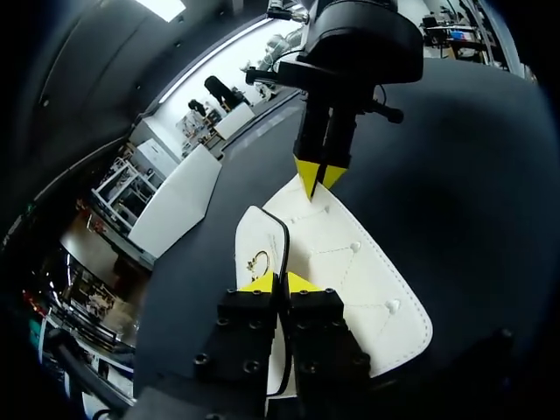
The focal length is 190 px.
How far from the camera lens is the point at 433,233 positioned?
0.13 meters

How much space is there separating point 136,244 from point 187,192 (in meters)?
0.31

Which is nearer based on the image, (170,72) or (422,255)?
(422,255)

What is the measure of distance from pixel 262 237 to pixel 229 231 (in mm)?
207

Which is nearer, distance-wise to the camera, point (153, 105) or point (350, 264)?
point (350, 264)

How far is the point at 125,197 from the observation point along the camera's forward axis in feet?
8.93

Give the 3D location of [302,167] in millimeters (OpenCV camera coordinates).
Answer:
(21, -38, 167)

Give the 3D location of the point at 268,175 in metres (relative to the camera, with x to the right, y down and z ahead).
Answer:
(-0.026, -0.077, 0.421)

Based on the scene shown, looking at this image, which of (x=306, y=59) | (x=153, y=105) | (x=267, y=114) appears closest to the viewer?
(x=306, y=59)

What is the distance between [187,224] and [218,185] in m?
0.19

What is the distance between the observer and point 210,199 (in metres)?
0.57

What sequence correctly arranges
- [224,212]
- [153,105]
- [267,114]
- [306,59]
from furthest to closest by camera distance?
[153,105]
[267,114]
[224,212]
[306,59]

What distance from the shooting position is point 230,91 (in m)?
3.76

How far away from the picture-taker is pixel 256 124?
1116 mm

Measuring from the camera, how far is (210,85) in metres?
3.41

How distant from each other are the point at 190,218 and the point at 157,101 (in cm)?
596.7

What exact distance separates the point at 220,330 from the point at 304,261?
0.09 metres

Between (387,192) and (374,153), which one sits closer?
(387,192)

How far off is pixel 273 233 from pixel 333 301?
9.1 cm

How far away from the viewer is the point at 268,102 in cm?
162.5

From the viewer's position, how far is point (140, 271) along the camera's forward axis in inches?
109.97

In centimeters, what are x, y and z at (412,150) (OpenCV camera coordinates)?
(18.6, -8.2, 20.1)

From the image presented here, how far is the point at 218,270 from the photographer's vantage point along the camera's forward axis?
0.30 m
